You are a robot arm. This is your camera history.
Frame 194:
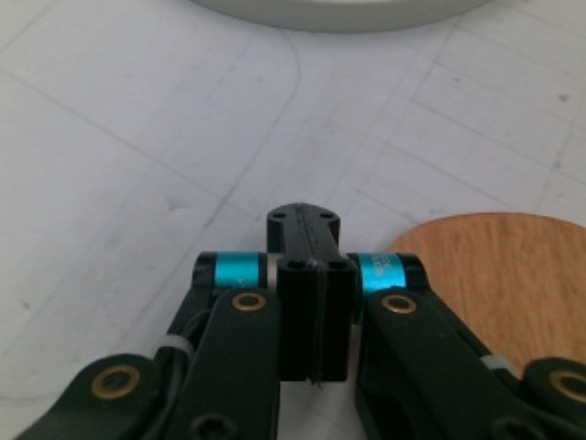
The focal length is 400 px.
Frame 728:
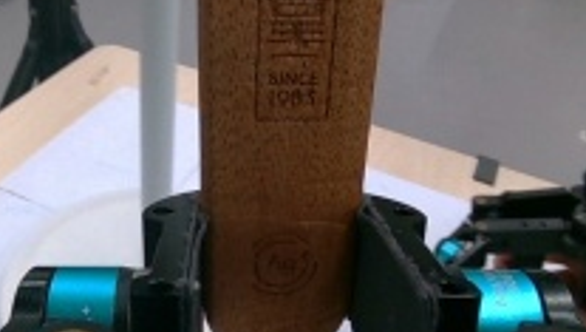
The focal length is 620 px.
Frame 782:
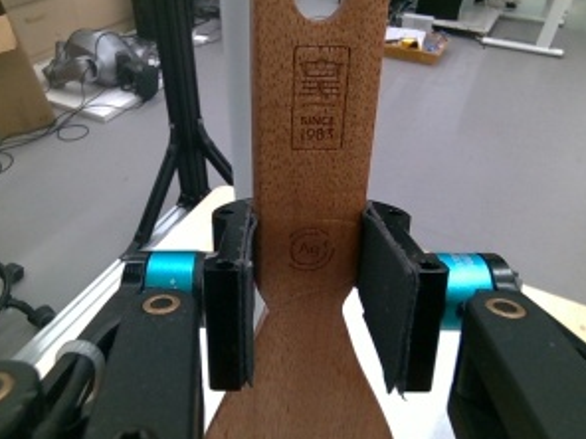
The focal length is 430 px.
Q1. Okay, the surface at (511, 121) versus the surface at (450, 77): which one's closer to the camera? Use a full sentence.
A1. Weighing the surface at (511, 121) against the surface at (450, 77) for camera distance, the nearer is the surface at (511, 121).

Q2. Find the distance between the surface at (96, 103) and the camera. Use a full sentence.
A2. The surface at (96, 103) has a depth from the camera of 211.8 cm.

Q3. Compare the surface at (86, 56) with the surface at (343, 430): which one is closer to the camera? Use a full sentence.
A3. Of the surface at (343, 430) and the surface at (86, 56), the one nearer the lens is the surface at (343, 430).

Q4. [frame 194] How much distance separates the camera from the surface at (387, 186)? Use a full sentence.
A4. Relative to the camera, the surface at (387, 186) sits at a depth of 12.3 cm.

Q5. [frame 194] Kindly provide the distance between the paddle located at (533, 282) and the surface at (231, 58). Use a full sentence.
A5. The estimated distance from the surface at (231, 58) to the paddle located at (533, 282) is 11.4 cm.

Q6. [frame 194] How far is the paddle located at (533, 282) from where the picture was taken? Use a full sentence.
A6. The paddle located at (533, 282) is at a depth of 10.6 cm.

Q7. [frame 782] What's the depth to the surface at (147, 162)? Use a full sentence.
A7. By my estimate, the surface at (147, 162) is 180.8 cm from the camera.

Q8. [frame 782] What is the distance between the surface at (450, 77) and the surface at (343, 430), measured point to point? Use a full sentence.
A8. A string stretched from the surface at (450, 77) to the surface at (343, 430) would measure 267.7 cm.

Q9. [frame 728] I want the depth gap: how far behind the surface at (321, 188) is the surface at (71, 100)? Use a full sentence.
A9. The distance from the camera to the surface at (71, 100) exceeds that to the surface at (321, 188) by 52.0 cm.

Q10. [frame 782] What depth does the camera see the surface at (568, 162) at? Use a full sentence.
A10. The image puts the surface at (568, 162) at a depth of 187.5 cm.

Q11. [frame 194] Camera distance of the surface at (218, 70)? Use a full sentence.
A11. Measured from the camera, the surface at (218, 70) is 13.4 cm away.

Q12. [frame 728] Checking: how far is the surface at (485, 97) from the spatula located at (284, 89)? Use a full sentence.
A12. Between the surface at (485, 97) and the spatula located at (284, 89), the distance is 204.8 cm.

